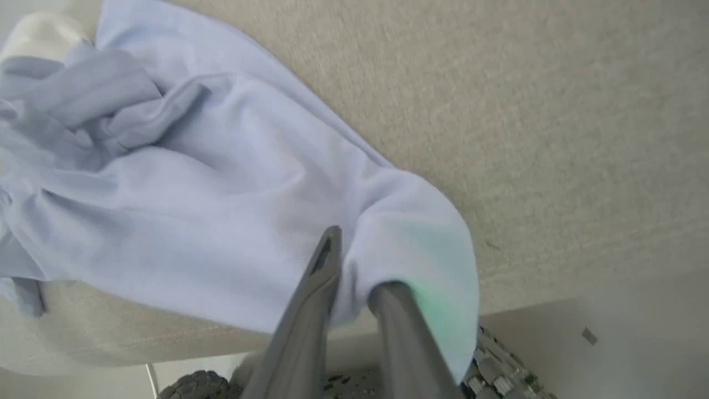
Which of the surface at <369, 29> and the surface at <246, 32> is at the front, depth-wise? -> surface at <369, 29>
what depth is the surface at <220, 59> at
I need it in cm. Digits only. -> 19.6
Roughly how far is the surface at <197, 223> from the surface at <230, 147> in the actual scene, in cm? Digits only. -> 5.6
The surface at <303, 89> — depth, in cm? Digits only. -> 17.8
